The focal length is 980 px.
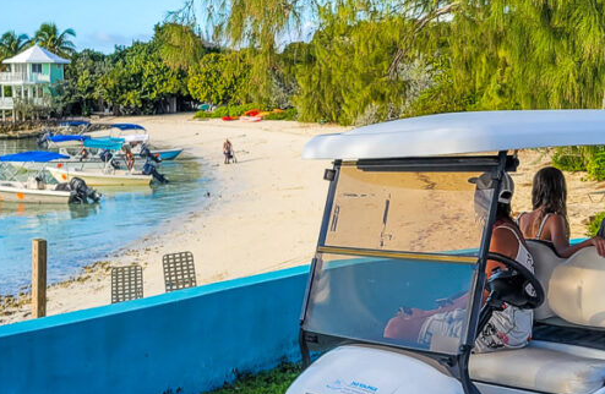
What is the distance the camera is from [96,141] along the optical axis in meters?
52.0

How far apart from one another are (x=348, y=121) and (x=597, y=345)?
26.0 ft

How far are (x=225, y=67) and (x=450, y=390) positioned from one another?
26.1ft

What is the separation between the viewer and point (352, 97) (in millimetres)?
12386

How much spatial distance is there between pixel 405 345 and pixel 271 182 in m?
38.1

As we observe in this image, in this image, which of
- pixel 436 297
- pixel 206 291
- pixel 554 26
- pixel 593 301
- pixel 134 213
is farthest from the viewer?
pixel 134 213

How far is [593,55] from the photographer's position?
10.6 m

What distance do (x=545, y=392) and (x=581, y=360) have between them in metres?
0.31

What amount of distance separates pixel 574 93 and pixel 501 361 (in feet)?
22.5

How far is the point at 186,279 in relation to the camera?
575 inches

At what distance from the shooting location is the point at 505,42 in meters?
11.7

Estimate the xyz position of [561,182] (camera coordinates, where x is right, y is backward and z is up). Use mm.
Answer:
(1491, -5724, 81)

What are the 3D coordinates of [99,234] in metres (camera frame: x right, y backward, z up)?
(-6.61, -31.71, -1.22)

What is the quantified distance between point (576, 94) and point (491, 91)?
5.38 ft

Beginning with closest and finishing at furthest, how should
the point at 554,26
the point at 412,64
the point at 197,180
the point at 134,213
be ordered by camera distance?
the point at 554,26, the point at 412,64, the point at 134,213, the point at 197,180

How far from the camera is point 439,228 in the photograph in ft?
14.9

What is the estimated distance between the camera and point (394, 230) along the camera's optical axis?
182 inches

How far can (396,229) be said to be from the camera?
15.2ft

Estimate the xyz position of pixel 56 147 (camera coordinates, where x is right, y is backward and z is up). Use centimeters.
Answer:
(-1267, -5014, 256)

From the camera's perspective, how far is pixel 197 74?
39.8ft

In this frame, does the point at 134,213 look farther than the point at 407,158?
Yes

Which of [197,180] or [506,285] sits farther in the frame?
[197,180]

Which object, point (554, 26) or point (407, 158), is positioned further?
point (554, 26)
